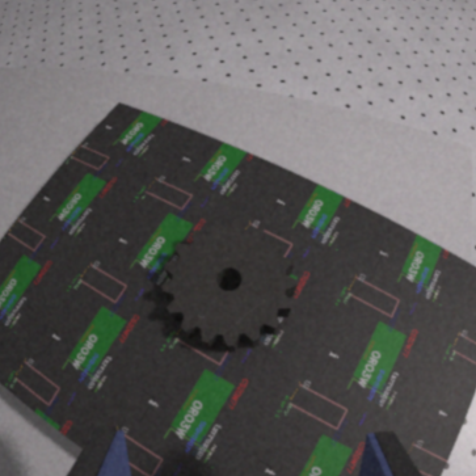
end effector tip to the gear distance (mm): 79
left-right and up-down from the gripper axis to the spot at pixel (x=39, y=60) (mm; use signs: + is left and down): (166, -174)
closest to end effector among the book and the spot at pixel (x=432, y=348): book
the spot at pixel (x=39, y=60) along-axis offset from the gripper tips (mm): 242
